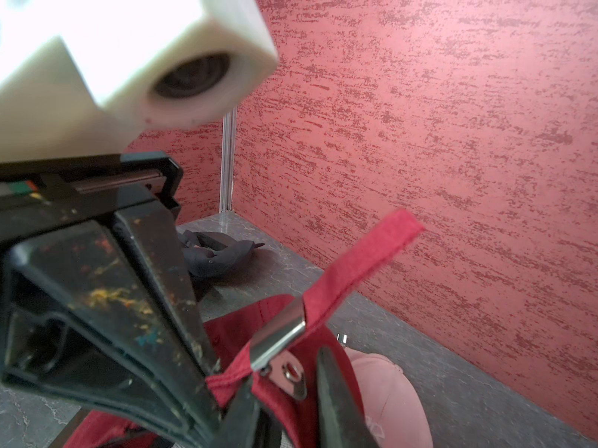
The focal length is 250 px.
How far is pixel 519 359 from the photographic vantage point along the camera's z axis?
523mm

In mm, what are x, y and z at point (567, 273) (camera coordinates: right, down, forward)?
(463, 80, 447)

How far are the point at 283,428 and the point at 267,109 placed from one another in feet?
2.716

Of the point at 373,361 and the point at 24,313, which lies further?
the point at 373,361

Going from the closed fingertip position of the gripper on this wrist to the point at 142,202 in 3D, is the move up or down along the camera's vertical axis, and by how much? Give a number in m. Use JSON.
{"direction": "up", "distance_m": 0.056}

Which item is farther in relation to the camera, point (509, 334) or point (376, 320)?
point (376, 320)

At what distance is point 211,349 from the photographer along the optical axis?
8.9 cm

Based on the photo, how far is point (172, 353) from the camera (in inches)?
3.06

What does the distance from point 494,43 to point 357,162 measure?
0.313 m

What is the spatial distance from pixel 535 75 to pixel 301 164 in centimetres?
51.4

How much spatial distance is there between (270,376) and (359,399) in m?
0.034

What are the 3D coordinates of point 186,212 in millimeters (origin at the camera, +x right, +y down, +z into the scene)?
(-421, -40, 927)

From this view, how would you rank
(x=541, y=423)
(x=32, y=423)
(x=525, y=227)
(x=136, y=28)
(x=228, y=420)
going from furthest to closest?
(x=541, y=423), (x=525, y=227), (x=32, y=423), (x=228, y=420), (x=136, y=28)

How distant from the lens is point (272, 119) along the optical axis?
31.05 inches

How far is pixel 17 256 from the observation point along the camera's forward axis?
0.060 metres

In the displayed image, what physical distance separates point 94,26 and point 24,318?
77mm

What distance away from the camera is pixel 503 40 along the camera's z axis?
0.420 m

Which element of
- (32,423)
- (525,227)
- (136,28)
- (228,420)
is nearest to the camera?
(136,28)

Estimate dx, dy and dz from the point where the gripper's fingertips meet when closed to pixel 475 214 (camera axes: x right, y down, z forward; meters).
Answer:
(0.352, -0.068, 0.411)

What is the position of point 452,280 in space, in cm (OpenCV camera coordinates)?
(33.9, 11.5, 56.6)

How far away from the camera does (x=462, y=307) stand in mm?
567

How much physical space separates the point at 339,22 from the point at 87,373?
2.342 ft

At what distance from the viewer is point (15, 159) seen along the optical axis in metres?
0.072

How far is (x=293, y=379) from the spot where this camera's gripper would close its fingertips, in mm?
21

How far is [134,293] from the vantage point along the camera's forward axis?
7.6 cm

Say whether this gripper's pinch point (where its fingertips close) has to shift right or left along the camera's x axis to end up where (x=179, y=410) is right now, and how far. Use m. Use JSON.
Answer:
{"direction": "left", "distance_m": 0.037}

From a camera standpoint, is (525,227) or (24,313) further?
(525,227)
